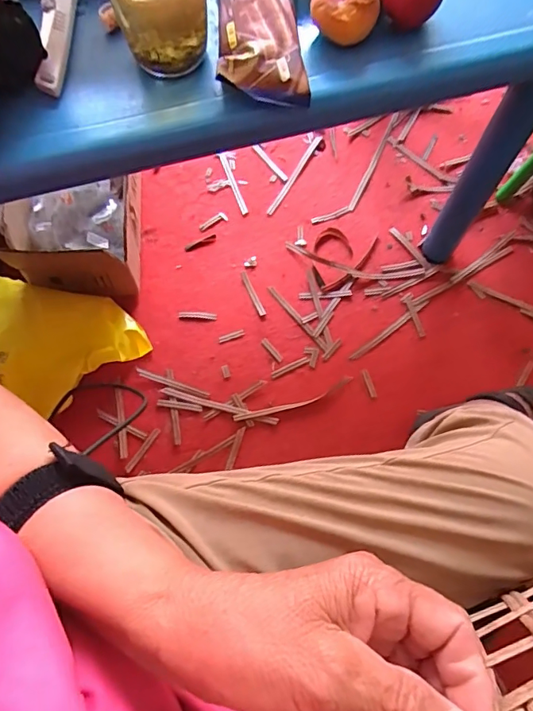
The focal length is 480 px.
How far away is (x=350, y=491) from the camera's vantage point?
0.343m

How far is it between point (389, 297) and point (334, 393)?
219 mm

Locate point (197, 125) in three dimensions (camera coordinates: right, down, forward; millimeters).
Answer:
(-59, -197, 437)

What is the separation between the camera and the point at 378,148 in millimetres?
1035

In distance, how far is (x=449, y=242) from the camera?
88.7cm

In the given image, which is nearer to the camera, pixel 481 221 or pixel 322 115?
pixel 322 115

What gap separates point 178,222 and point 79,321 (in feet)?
0.944

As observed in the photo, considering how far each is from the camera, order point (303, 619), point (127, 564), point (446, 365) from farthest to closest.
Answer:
point (446, 365) > point (127, 564) > point (303, 619)

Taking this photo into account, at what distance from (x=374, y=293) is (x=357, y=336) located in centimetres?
9.4

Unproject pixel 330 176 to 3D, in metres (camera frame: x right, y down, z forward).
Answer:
(0.131, -0.359, 1.008)

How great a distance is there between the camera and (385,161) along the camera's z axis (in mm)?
1020

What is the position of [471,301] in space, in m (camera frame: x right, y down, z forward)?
(0.388, -0.101, 0.913)

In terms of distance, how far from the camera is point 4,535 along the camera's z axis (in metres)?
0.204

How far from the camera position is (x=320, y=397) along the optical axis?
847mm

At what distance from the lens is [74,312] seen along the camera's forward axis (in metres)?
0.812

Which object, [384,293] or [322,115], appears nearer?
[322,115]

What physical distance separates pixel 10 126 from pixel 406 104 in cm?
35.3

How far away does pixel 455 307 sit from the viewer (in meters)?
0.911

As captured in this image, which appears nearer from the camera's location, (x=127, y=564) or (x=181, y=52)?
(x=127, y=564)

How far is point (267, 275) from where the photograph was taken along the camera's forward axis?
930 millimetres

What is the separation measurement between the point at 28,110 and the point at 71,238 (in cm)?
43.2

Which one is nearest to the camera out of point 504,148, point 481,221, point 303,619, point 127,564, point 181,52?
point 303,619

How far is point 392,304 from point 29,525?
0.794m
